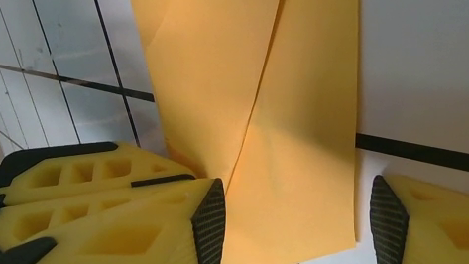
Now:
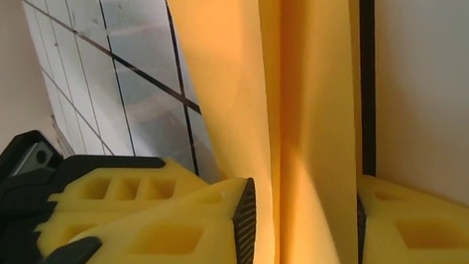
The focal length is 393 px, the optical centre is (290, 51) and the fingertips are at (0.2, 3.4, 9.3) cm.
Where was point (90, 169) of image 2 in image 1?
[37, 161]
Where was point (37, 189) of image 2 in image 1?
out of view
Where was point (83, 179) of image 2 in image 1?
[31, 170]
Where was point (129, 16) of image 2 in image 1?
[69, 33]
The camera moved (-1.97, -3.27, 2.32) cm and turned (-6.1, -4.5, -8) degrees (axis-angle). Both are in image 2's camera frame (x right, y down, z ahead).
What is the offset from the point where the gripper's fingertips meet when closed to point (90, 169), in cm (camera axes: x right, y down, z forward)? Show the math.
Match in image 1: (37, 161)
Lens distortion: small
With the camera's turn undone = (37, 161) rotated by (6.1, 4.5, 8) degrees = (74, 82)
Shift in y = 82 - 169 = -87 px
Pixels from centre = 82 - 51 = 31 px
Depth = (focal length * move down - pixels from centre * move ahead) / shift = (393 * (-3.27) - 31 * 2.32) / (-87) = (-1285.11 - 71.92) / (-87) = -1357.03 / (-87) = 15.6 cm
Right of the camera = (x - centre x) * depth / focal length = (90 - 290) * 15.6 / 393 = -7.9 cm
Down from the camera = (y - centre y) * depth / focal length = (169 - 51) * 15.6 / 393 = 4.7 cm
From the fingertips = (right, down, depth) - fingertips = (-7.9, 4.7, 15.6) - (0.2, 3.4, 9.3) = (-8.1, 1.3, 6.3) cm
Between the fingers? no
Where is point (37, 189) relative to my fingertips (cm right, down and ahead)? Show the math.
Match in image 1: out of view, so can't triangulate
Estimated depth: about 14.1 cm
Right of the camera = (x - centre x) * depth / focal length = (37 - 290) * 14.1 / 393 = -9.1 cm
Down from the camera = (y - centre y) * depth / focal length = (189 - 51) * 14.1 / 393 = 5.0 cm
From the fingertips = (right, down, depth) - fingertips = (-9.1, 5.0, 14.1) - (0.2, 3.4, 9.3) = (-9.3, 1.6, 4.8) cm
Between the fingers? no
